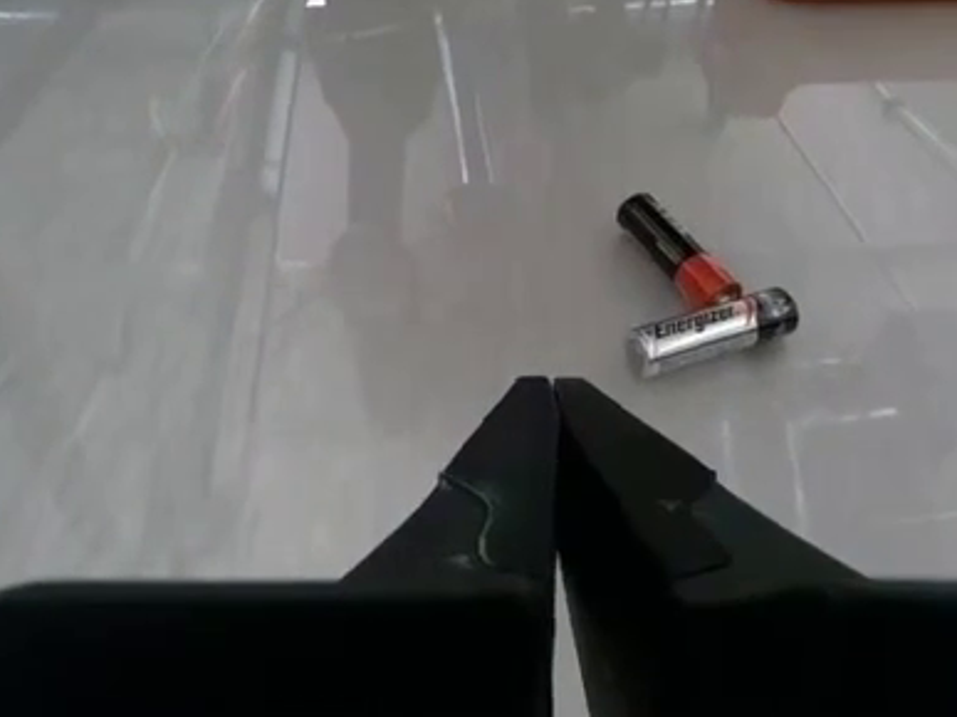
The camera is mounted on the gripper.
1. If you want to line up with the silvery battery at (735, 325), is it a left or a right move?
Confirmed: right.
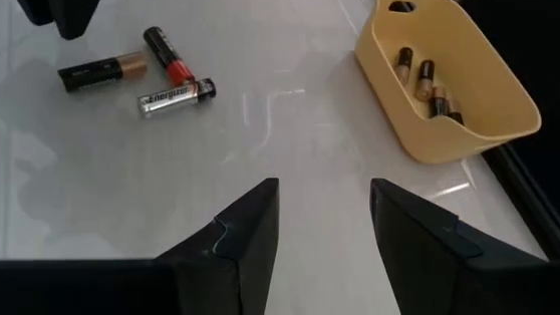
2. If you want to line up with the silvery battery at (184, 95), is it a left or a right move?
Confirmed: left.
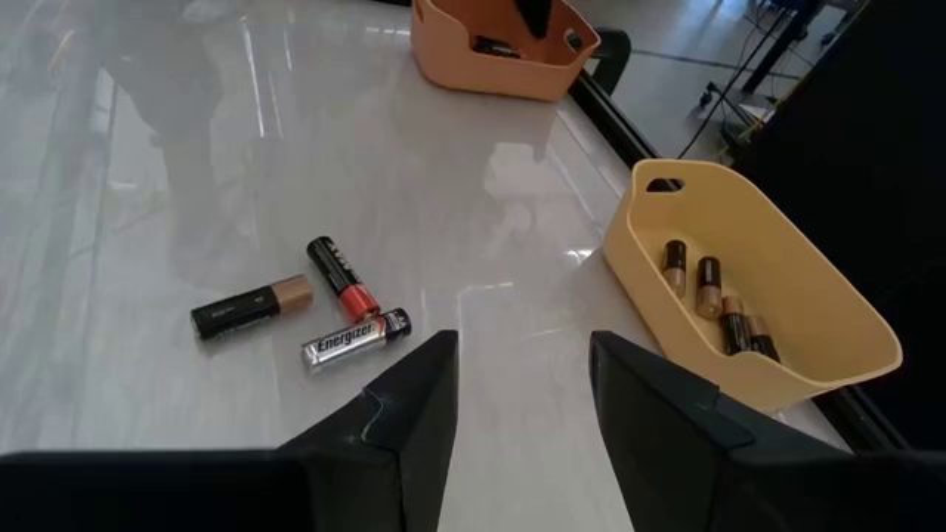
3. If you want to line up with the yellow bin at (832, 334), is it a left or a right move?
Confirmed: right.
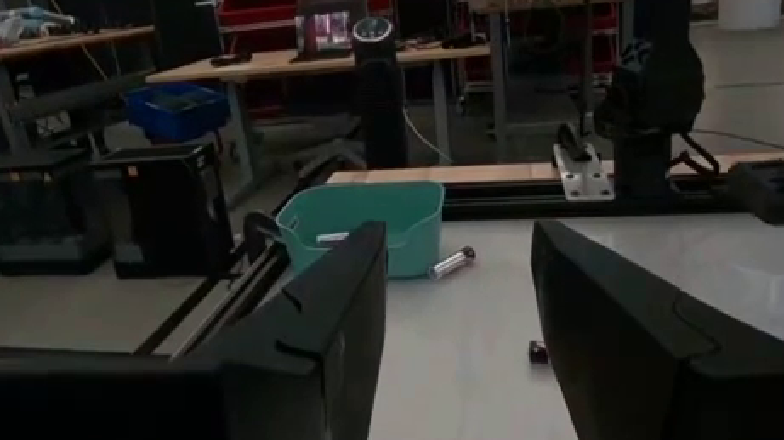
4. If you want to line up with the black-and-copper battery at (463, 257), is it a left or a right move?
Confirmed: right.
